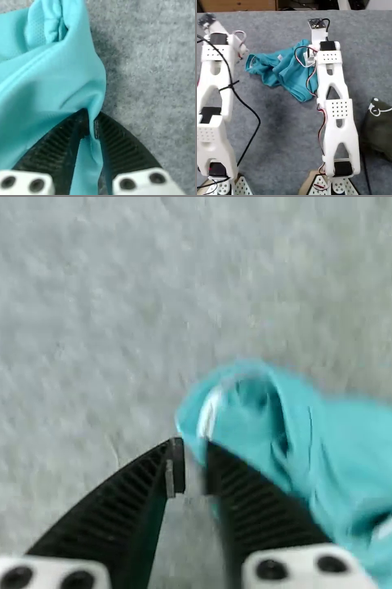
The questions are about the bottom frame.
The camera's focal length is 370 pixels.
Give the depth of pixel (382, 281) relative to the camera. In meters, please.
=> 0.209 m.
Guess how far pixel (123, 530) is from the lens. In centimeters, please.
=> 8.9 cm.
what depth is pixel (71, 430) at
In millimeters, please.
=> 187 mm.
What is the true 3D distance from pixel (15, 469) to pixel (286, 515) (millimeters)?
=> 144 mm.
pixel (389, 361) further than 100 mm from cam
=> Yes.
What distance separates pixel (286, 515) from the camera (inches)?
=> 3.6 in.
